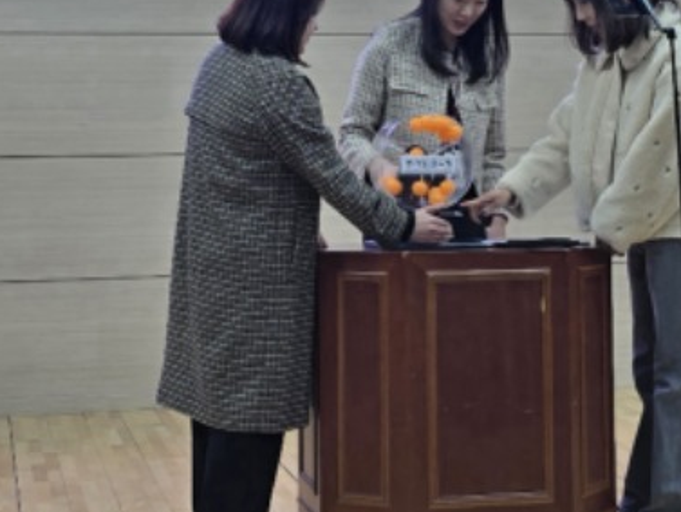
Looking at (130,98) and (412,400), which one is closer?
(412,400)

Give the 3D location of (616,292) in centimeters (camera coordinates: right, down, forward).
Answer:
(114, 15, 666)

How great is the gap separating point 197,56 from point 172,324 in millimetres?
2722

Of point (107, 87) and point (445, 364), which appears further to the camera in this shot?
point (107, 87)

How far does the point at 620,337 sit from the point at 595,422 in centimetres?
297

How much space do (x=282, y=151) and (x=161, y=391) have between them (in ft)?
2.08

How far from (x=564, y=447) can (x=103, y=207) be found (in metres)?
2.94

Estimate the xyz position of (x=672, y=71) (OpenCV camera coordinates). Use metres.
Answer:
(0.70, -0.39, 3.38)

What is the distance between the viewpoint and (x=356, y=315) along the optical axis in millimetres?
3494

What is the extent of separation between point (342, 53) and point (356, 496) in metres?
3.00

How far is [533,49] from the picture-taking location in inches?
254

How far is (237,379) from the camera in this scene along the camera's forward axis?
346 centimetres

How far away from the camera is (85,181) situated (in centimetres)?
607

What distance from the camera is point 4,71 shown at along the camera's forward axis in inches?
235

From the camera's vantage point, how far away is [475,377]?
138 inches

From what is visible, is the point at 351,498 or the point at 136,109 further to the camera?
the point at 136,109

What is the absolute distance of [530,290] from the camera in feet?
11.5

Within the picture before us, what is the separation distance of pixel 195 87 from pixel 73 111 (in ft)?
8.53

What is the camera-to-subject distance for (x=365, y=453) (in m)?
3.52

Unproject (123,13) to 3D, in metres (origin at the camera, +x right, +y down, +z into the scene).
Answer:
(-0.83, -0.93, 6.06)

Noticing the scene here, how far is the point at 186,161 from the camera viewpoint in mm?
3546
